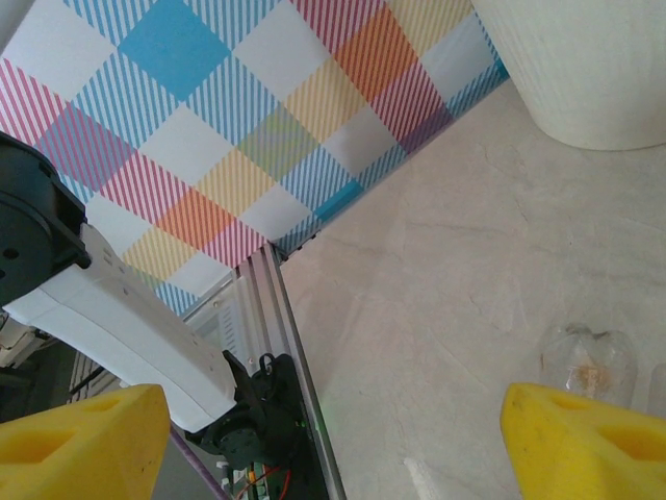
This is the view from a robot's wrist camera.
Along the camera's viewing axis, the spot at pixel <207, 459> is 522 millimetres out.
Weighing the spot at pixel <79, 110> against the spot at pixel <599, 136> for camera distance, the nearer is the spot at pixel <599, 136>.
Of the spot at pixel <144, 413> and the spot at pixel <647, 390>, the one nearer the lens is the spot at pixel <144, 413>.
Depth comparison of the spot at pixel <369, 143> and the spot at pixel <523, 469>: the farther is the spot at pixel <369, 143>.
